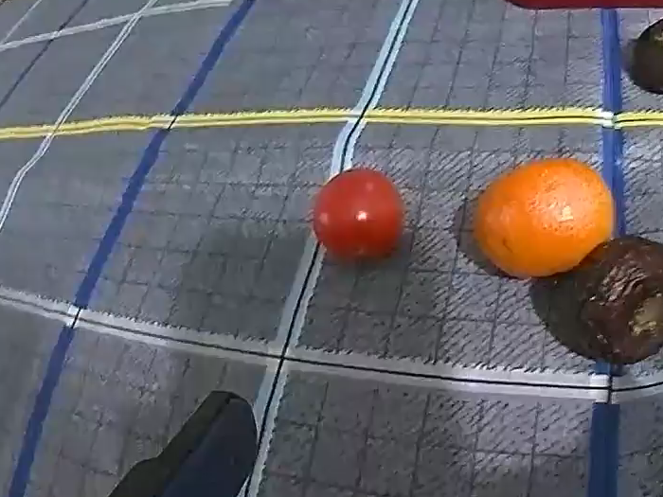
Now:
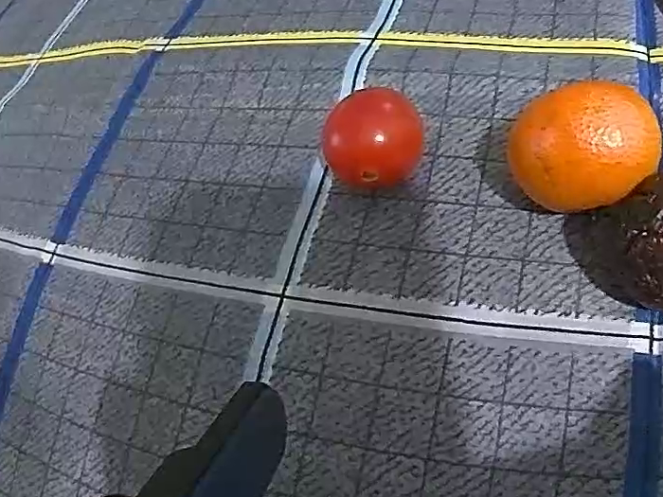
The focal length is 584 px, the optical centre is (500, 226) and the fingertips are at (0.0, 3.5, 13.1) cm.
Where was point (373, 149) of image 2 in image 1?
[357, 226]
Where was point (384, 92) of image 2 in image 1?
[366, 172]
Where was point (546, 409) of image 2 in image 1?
[514, 455]
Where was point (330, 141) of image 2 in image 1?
[319, 219]
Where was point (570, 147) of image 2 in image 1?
[525, 223]
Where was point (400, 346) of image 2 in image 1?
[386, 401]
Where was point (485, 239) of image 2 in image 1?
[461, 303]
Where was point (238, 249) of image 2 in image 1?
[243, 315]
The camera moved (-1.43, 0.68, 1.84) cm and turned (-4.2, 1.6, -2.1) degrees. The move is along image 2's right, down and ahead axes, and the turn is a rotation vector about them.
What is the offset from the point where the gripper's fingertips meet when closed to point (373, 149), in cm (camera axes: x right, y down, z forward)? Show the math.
Match in image 1: (357, 226)
Lens distortion: small
With the camera's turn undone = (357, 226) rotated by (4.2, -1.6, 2.1) degrees = (340, 177)
Disparity in x = 340 − 373 = -33 px
Pixels from centre = 340 − 500 = -160 px
Depth = (focal length × move right − pixels from centre × move ahead) ÷ disparity = (584 × (-1.43) − (-160) × 1.84) ÷ (-33) = (-835.12 − (-294.4)) ÷ (-33) = -540.72 ÷ (-33) = 16.4 cm
Right of the camera = (x − centre x) × depth ÷ focal length = (373 − 500) × 16.4 ÷ 584 = -3.6 cm
Down from the camera = (y − centre y) × depth ÷ focal length = (149 − 226) × 16.4 ÷ 584 = -2.2 cm
From the fingertips = (right, down, depth) − fingertips = (-3.6, -2.2, 16.4) − (0.0, 3.5, 13.1) = (-3.6, -5.7, 3.3) cm
Between the fingers? no
